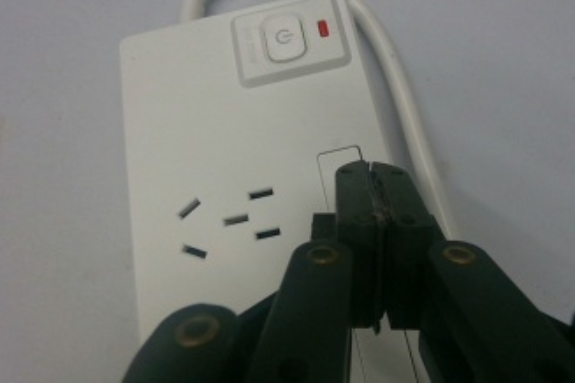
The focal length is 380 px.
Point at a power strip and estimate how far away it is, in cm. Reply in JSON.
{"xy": [252, 115], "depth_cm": 12.7}
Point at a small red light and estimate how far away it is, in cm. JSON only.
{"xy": [320, 23], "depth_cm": 13.2}
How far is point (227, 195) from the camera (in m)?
0.120
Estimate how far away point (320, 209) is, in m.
0.117
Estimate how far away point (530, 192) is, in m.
0.137
